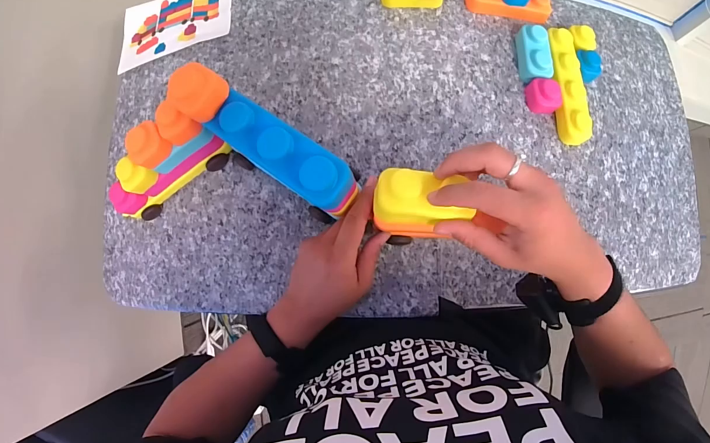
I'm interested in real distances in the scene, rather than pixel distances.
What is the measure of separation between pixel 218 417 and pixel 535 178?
0.390 metres

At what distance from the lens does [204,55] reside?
19.00 inches

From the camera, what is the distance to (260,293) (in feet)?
1.473

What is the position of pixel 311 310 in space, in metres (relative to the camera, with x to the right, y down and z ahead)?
(-0.047, 0.094, 0.373)

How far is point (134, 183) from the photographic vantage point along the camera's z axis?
377mm

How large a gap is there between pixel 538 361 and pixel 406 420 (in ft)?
1.177

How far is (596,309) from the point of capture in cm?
28.4

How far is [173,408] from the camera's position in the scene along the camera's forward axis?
335 mm

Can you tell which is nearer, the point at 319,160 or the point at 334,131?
the point at 319,160

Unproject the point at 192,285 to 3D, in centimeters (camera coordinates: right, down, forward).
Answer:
(-22.4, 8.6, 45.5)

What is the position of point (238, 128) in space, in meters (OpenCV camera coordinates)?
(-0.101, -0.079, 0.291)

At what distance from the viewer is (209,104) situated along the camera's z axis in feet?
0.919

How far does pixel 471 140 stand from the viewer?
0.443m

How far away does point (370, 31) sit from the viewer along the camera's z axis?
0.465 meters

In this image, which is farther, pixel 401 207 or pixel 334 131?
pixel 334 131

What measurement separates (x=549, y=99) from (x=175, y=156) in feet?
1.559

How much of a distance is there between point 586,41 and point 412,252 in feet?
1.379

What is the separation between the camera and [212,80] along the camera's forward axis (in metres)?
0.274

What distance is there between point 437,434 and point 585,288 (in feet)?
0.616

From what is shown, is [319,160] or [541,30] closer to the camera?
[319,160]

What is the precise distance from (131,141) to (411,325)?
423mm
